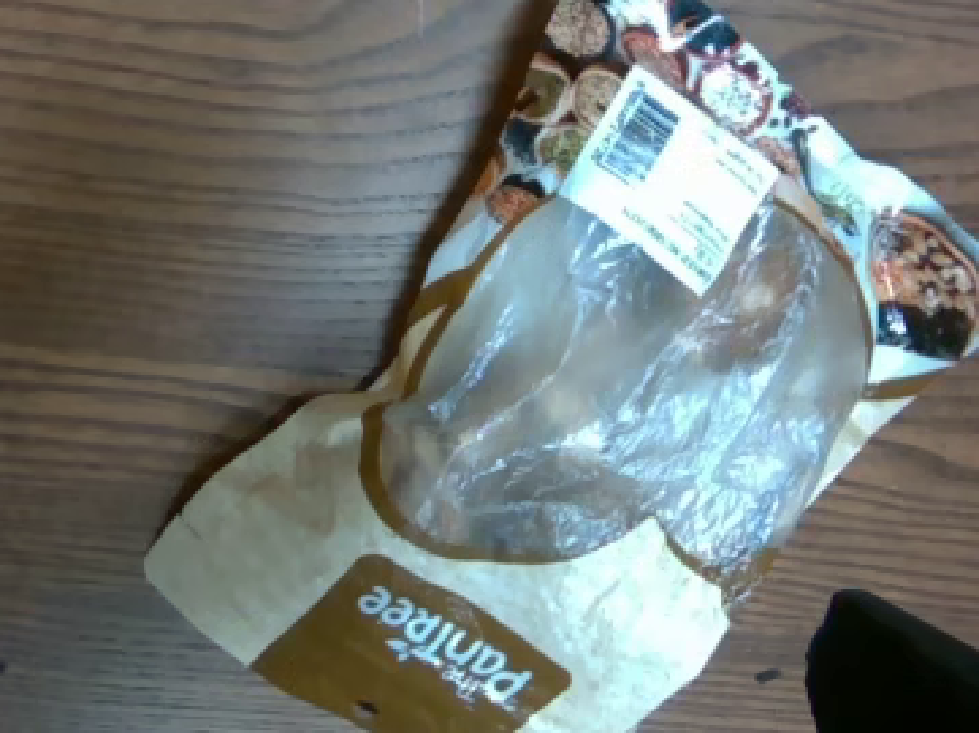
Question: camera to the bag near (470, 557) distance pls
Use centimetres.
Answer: Approximately 22 cm

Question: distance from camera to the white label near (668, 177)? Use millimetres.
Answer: Approximately 216 mm

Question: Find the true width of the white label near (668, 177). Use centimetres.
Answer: Approximately 4 cm

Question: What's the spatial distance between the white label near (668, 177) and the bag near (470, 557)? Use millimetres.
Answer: Approximately 106 mm

